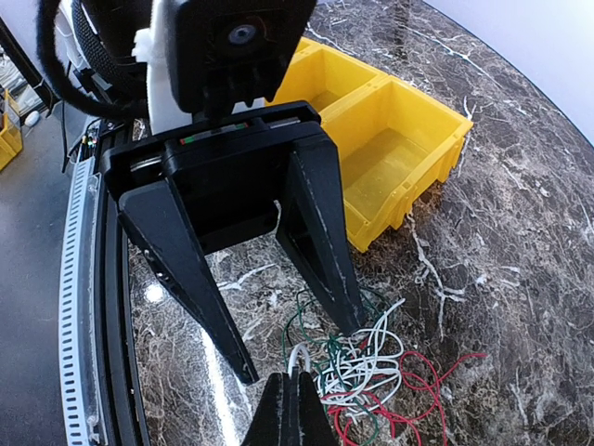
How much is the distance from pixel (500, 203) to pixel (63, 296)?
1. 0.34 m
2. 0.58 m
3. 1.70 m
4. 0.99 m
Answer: 2
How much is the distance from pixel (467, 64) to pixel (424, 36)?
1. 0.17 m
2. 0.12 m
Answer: 2
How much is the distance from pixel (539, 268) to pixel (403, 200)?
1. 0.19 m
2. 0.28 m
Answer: 1
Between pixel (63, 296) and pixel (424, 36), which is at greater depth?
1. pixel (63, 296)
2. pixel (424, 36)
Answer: 2
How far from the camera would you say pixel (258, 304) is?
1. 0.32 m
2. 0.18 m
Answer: 1
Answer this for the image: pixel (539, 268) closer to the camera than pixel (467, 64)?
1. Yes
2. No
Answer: 1
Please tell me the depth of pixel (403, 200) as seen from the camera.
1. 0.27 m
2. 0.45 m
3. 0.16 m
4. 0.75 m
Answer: 1
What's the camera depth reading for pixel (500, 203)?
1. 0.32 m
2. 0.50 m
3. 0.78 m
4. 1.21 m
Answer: 1
